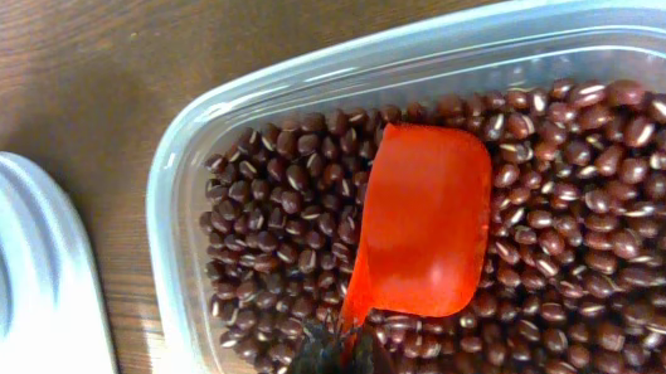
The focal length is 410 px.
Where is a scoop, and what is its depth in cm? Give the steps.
Location: (426, 203)
Edge pixels: (406, 312), (445, 129)
Size in the image = √((445 - 406)² + (312 - 129)²) = 187 px
Physical size ≈ 5.0 cm
Distance from the camera = focal length · physical size / size in the image = 410 · 5.0 / 187 = 11.0 cm
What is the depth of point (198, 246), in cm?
13.3
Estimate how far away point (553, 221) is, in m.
0.107
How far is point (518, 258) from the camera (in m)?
0.111
